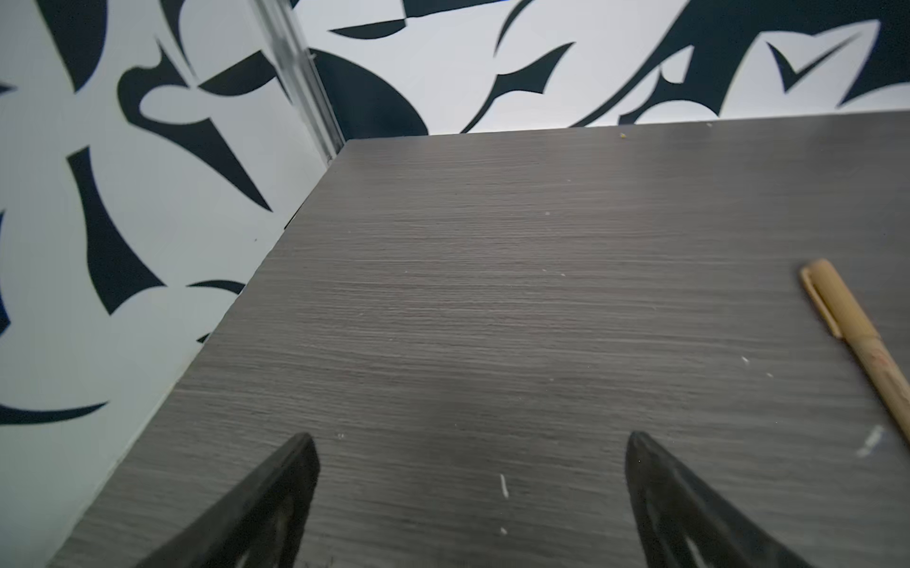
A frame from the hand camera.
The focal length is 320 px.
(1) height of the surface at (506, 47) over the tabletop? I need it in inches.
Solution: 3.2 inches.
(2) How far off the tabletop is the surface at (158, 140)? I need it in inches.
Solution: 4.1 inches.
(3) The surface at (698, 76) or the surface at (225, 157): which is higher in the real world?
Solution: The surface at (225, 157).
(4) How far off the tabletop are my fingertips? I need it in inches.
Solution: 3.8 inches.
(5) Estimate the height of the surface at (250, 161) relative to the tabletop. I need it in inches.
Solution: 1.6 inches.
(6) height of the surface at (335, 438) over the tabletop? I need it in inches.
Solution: 0.0 inches.
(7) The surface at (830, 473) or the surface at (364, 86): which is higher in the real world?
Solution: The surface at (364, 86).
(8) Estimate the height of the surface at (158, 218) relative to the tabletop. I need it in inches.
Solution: 2.3 inches.
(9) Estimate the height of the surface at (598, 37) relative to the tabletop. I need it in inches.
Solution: 3.2 inches.
